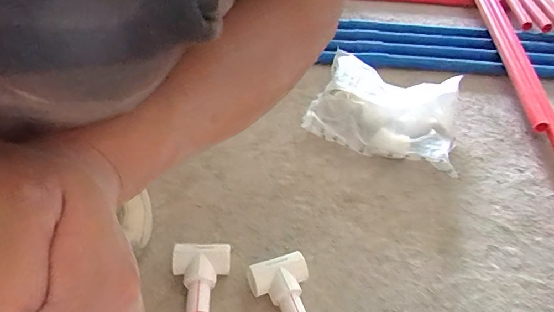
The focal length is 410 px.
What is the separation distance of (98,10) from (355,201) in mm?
428

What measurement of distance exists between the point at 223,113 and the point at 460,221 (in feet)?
1.176

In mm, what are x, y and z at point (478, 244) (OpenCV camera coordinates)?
(226, 99, 459)

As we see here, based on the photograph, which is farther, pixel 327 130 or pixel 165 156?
pixel 327 130

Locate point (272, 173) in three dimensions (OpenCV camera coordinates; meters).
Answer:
(-0.005, 0.022, 0.510)

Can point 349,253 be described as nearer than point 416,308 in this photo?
No

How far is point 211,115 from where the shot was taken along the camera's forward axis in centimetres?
23.8

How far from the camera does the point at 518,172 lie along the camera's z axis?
1.779 ft

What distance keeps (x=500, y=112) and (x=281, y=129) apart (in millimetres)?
348

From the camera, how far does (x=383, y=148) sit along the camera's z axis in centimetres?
51.5

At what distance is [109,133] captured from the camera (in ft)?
0.637

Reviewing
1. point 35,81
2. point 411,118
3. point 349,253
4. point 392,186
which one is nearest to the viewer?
point 35,81

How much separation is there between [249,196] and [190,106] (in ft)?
0.892

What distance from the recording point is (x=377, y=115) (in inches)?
21.46

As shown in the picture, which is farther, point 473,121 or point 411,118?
point 473,121

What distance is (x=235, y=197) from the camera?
1.581 ft

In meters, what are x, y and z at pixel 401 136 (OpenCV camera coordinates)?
(0.162, -0.026, 0.531)

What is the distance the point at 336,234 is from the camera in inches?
17.83

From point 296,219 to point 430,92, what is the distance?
0.302m

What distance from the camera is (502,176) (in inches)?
21.23

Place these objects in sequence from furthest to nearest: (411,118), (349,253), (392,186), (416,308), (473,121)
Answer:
(473,121), (411,118), (392,186), (349,253), (416,308)

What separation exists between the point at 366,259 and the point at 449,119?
25.3cm

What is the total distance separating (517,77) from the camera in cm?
64.8
